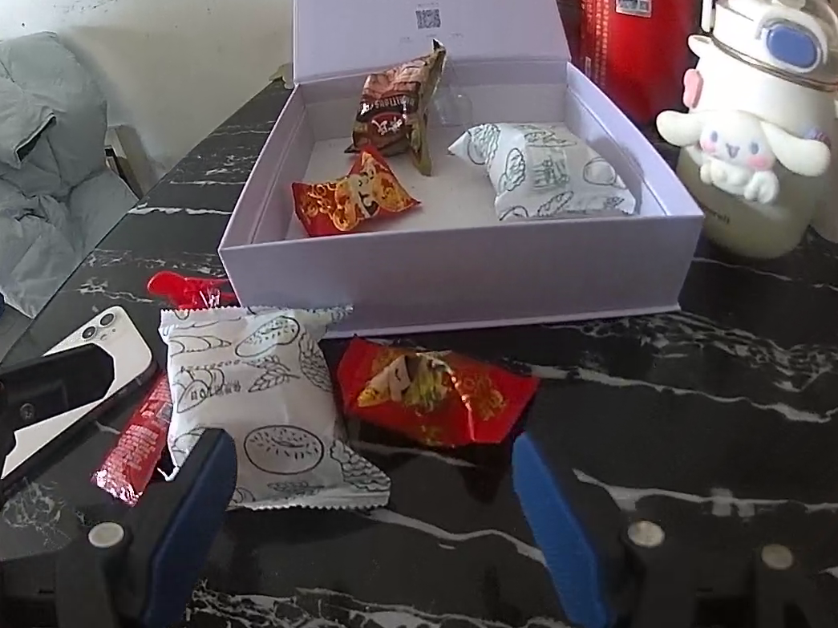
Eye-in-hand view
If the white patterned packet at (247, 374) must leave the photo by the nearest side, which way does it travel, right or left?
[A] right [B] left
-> B
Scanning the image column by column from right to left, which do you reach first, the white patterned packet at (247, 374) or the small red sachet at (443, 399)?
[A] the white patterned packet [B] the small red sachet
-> B
